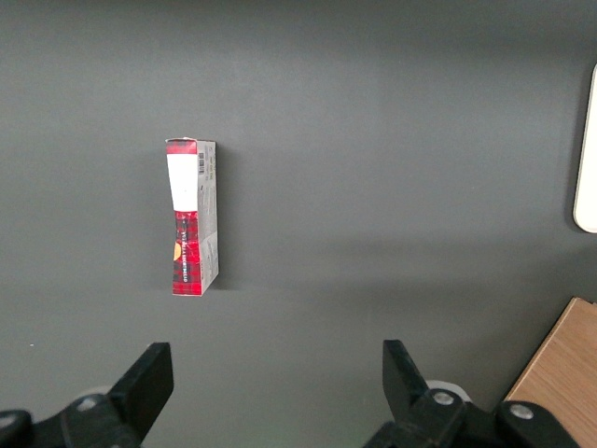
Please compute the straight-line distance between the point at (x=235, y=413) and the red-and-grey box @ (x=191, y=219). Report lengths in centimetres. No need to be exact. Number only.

37

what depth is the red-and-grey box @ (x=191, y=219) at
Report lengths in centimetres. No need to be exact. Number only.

47

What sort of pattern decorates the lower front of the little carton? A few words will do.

A red and black plaid

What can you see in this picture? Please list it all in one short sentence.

There is a small carton, a white rounded-corner object, a brown wood-look item and two black gripper fingers on a grey surface.

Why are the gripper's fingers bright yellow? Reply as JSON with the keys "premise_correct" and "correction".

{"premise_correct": false, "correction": "The gripper's fingers are black, not bright yellow."}

